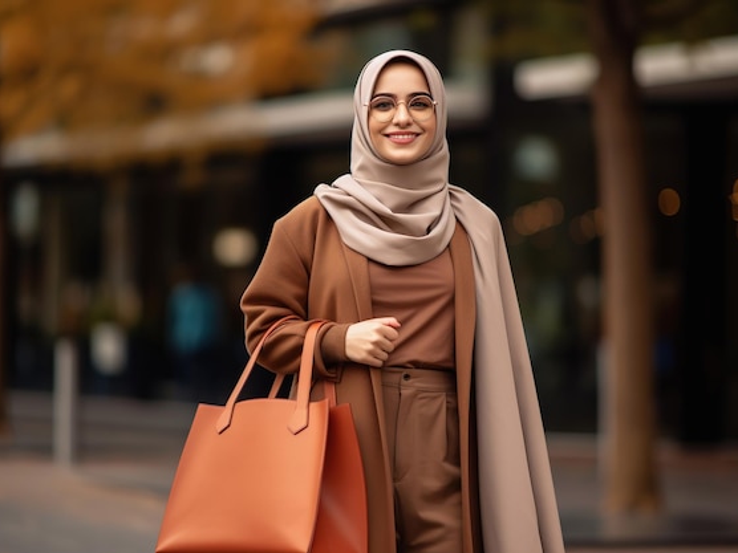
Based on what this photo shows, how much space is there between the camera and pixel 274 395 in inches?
149

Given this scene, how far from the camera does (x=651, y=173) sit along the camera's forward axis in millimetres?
16953

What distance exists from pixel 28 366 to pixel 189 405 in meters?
4.52

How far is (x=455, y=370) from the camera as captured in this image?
3.90 m

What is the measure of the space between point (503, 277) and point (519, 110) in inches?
536

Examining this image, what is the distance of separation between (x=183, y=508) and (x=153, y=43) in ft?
42.5

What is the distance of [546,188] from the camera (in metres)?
17.5

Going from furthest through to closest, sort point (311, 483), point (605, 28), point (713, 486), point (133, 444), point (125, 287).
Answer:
1. point (125, 287)
2. point (133, 444)
3. point (713, 486)
4. point (605, 28)
5. point (311, 483)

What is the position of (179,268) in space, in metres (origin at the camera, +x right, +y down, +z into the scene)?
(-2.73, -0.12, 22.97)

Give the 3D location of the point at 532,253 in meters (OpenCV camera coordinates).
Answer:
(1.80, -0.25, 17.46)

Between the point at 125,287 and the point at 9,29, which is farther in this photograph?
the point at 125,287

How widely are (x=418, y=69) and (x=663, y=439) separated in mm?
13406

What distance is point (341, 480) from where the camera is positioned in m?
3.66

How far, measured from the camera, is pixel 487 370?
392cm

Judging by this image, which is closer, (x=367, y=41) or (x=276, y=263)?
(x=276, y=263)

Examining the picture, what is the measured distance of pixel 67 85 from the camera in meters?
15.4

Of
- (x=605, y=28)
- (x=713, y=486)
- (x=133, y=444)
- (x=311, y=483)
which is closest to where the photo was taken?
(x=311, y=483)

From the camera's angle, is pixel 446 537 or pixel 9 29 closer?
pixel 446 537

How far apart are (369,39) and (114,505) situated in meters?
9.04

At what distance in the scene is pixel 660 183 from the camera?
17.0m

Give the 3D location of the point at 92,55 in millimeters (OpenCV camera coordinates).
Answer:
(-2719, -2177, 15619)

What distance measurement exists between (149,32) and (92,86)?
32.5 inches

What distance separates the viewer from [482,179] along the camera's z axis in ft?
60.6
